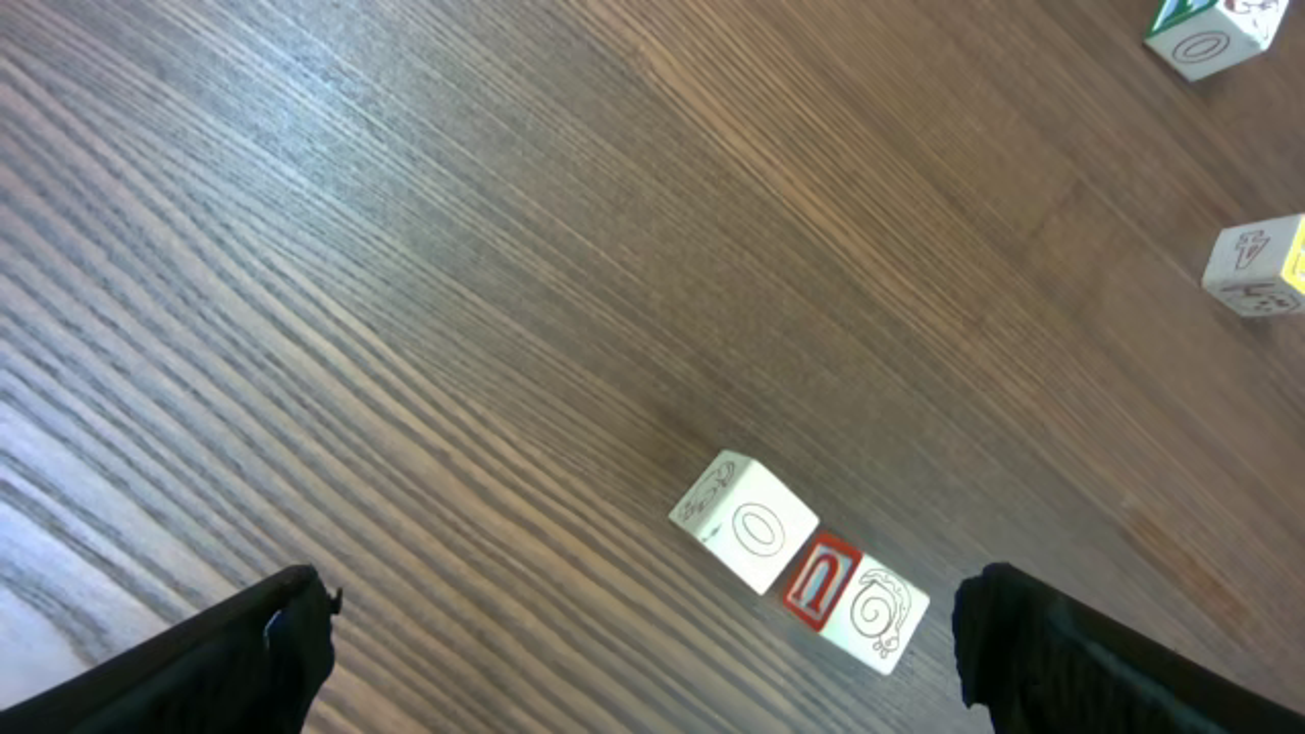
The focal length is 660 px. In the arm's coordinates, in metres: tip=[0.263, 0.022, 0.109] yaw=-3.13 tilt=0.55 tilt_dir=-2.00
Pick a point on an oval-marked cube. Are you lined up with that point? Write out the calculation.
Oval-marked cube: at (1208, 33)
Spot straight below the gripper: (556, 485)
Gap right in the picture ≈ 0.255 m
Gap up in the picture ≈ 0.175 m
Picture right, in the arm's axes = (cos(yaw), sin(yaw)) = (cos(-3.13), sin(-3.13)) = (-1.000, -0.012)
Picture up, in the arm's axes = (-sin(yaw), cos(yaw)) = (0.012, -1.000)
Move = gap right × picture right + gap up × picture up = 0.255 × (-1.000, -0.012) + 0.175 × (0.012, -1.000) = (-0.253, -0.178) m
Target = tip + move = (0.263, 0.022) + (-0.253, -0.178) = (0.010, -0.156) m
Length of the move = √((-0.253)² + (-0.178)²) = 0.309 m
Lined up (within 0.02 m)? 0.309 ≥ 0.02, so no
